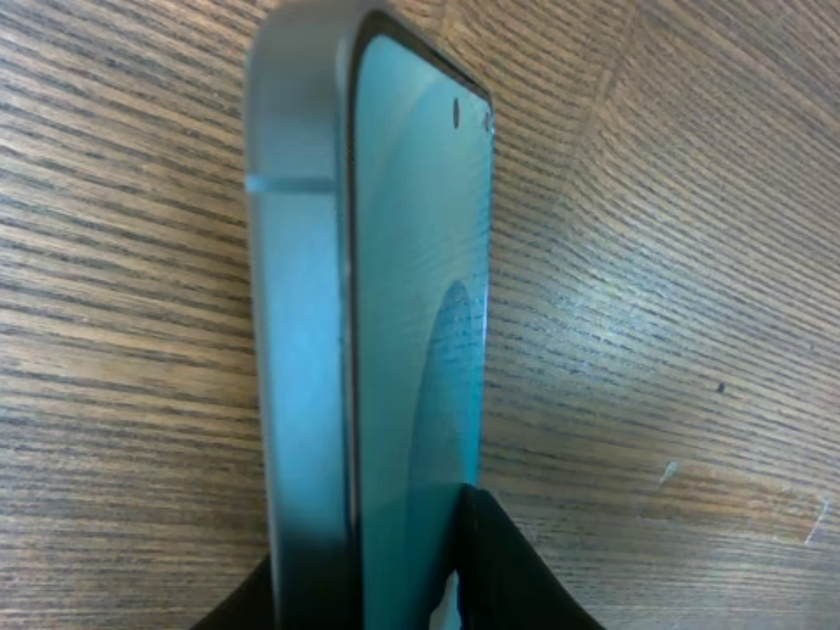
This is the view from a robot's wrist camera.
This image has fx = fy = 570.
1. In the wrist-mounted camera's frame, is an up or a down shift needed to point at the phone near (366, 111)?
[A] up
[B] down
A
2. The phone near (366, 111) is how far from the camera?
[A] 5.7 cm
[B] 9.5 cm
A
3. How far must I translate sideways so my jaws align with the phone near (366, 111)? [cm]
left 0.4 cm
